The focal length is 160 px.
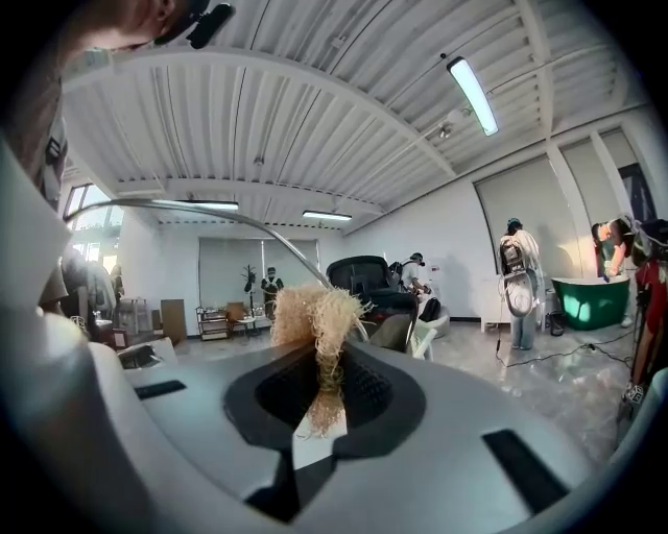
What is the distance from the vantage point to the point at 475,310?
82.77 inches

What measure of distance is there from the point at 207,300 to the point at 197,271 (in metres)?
0.777

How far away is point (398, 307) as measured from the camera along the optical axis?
24.63 inches

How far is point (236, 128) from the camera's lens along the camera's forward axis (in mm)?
1314

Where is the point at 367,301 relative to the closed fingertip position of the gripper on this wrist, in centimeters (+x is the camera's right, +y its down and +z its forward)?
(14.6, 10.0, 49.1)

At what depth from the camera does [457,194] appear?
2373 millimetres

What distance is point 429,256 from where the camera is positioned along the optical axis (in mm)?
2912

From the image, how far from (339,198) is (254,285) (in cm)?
305.0

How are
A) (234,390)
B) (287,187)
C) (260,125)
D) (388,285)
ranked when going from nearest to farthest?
(234,390), (388,285), (260,125), (287,187)

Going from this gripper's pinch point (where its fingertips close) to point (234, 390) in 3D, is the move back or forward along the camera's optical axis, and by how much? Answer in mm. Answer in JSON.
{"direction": "back", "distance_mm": 56}

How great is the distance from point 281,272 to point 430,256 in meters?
3.695

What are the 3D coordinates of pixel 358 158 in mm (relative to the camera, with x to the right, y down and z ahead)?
(405, -1618, 2159)

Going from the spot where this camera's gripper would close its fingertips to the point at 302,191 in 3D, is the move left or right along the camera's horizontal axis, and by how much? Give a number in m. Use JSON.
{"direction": "left", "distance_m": 0.565}

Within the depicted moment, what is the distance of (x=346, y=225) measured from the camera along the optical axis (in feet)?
15.973

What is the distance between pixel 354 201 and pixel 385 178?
0.903m

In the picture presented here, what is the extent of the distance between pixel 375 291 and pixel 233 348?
125.07 inches

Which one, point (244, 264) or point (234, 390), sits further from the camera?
point (244, 264)

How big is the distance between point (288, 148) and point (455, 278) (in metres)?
3.429

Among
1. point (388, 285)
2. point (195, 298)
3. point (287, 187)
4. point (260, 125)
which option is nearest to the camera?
point (388, 285)

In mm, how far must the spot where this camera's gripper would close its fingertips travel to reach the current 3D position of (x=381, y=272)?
622

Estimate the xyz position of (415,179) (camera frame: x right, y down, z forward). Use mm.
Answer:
(1699, -1687, 2775)

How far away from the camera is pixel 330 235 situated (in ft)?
16.461

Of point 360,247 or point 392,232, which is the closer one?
point 392,232

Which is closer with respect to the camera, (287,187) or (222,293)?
(287,187)

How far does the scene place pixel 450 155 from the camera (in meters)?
1.960

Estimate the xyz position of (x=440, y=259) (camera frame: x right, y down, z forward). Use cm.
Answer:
(210.5, -7.0, 270.8)

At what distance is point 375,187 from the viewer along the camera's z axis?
9.980ft
